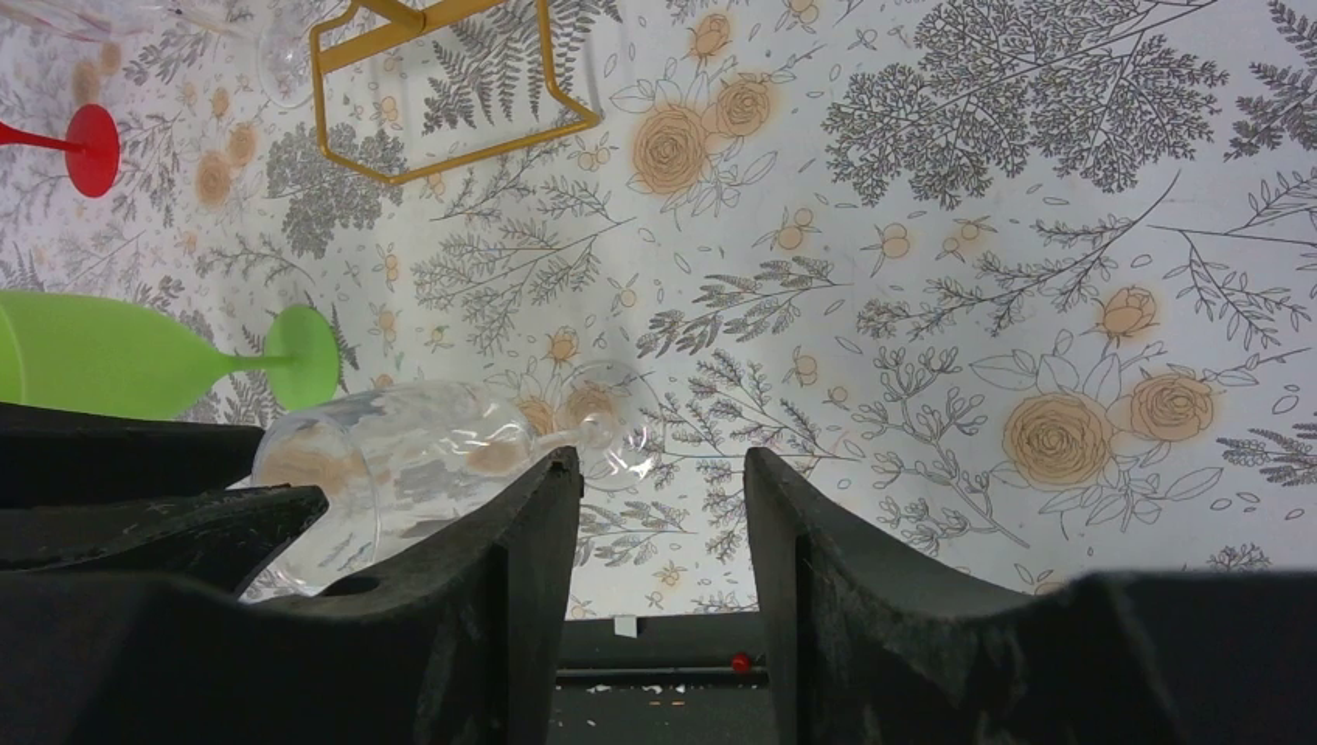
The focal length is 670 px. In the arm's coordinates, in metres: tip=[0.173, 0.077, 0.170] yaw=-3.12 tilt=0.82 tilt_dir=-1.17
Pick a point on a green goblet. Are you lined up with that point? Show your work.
Green goblet: at (98, 356)
Spot straight below the gripper: (809, 372)
Offset right in the image ≈ -0.318 m
Offset up in the image ≈ 0.011 m
Image right, in the arm's axes = (cos(yaw), sin(yaw)) = (cos(-3.12), sin(-3.12)) = (-1.000, -0.022)
Image up, in the arm's axes = (-sin(yaw), cos(yaw)) = (0.022, -1.000)
Move = offset right * image right + offset up * image up = -0.318 * (-1.000, -0.022) + 0.011 * (0.022, -1.000) = (0.318, -0.004) m
Goal = tip + move = (0.173, 0.077) + (0.318, -0.004) = (0.491, 0.073) m
Length of the move = sqrt(0.318^2 + (-0.004)^2) = 0.318 m
Lined up (within 0.02 m)? 0.318 >= 0.02, so no
